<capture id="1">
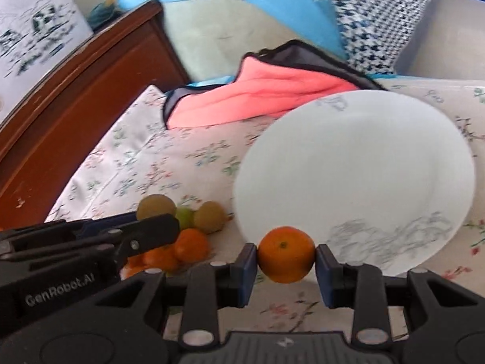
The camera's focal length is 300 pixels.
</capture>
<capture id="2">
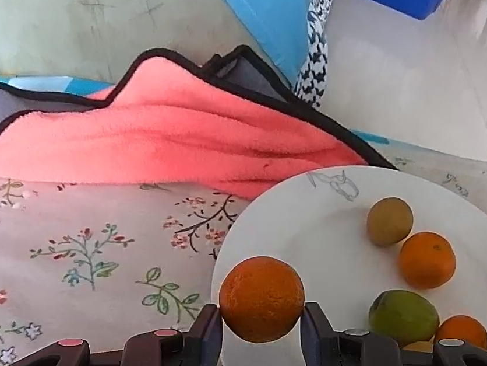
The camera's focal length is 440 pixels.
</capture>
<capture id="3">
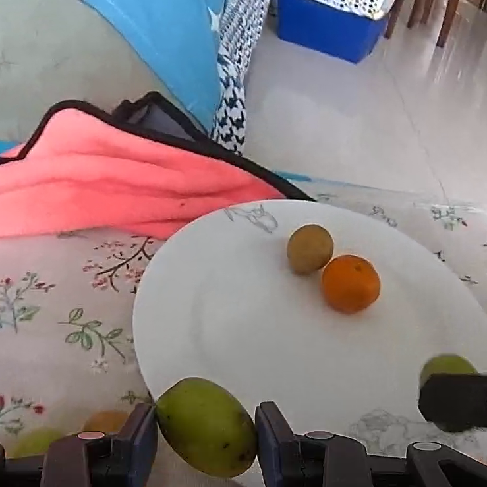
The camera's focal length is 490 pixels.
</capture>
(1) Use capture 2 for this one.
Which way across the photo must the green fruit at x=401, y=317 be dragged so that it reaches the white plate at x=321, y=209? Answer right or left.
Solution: left
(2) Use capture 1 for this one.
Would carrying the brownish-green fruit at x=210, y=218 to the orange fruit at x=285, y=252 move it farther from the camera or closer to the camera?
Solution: closer
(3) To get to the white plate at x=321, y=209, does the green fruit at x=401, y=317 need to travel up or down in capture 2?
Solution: up
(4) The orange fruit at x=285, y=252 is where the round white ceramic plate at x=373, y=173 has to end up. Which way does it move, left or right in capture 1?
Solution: left
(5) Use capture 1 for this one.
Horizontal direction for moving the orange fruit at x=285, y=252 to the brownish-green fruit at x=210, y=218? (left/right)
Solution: left
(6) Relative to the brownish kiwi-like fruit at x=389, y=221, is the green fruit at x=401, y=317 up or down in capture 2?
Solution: down
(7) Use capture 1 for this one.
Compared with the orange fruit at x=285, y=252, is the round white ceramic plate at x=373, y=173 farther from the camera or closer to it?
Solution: farther
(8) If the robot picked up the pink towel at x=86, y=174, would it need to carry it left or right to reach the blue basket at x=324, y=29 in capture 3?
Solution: right
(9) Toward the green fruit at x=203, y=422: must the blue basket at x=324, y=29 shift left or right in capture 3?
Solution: left
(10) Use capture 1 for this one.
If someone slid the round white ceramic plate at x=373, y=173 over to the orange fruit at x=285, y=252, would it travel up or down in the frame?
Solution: down
